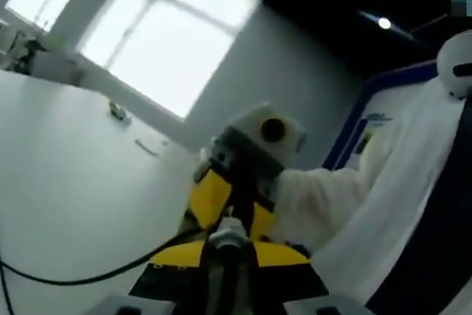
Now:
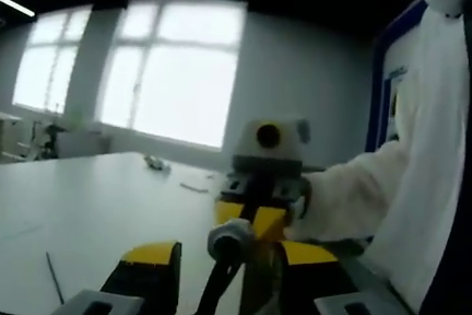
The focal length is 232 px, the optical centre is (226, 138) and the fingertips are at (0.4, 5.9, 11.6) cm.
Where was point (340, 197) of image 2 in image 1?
[291, 200]
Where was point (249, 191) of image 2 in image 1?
[232, 172]
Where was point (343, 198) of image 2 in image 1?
[293, 202]
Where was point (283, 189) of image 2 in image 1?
[265, 188]
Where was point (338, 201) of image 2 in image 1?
[288, 204]
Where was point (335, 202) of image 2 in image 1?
[286, 204]
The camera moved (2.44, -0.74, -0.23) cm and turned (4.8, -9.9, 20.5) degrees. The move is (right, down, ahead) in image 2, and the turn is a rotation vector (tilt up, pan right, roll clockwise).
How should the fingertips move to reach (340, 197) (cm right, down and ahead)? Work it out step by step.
In image 1: (291, 200)
Lens distortion: too large to triangulate
Estimated depth: about 31.6 cm
Right of the camera: about 17.4 cm
Down from the camera: about 9.0 cm
From the fingertips = (right, down, depth) - fingertips = (17.4, 9.0, 31.6) - (0.4, 5.9, 11.6) = (17.0, 3.1, 20.0) cm
Would the fingertips close on that exact spot? no
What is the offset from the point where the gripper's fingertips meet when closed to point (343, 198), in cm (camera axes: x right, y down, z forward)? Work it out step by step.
In image 1: (293, 202)
Lens distortion: too large to triangulate
Estimated depth: about 31.6 cm
Right of the camera: about 18.0 cm
Down from the camera: about 9.2 cm
From the fingertips = (right, down, depth) - fingertips = (18.0, 9.2, 31.6) - (0.4, 5.9, 11.6) = (17.6, 3.3, 20.0) cm
Would the fingertips close on that exact spot? no
